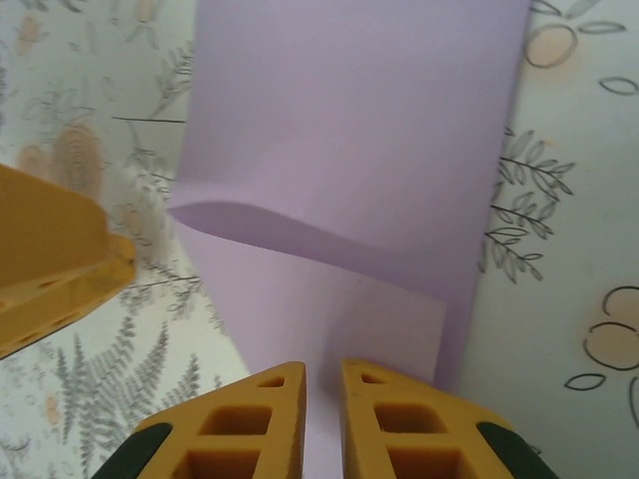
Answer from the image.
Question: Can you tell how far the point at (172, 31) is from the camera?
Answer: Approximately 13.3 cm

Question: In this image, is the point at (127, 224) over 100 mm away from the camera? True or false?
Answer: True

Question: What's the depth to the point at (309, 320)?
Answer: Approximately 10.9 cm

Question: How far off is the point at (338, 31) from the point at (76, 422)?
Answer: Approximately 20.6 cm

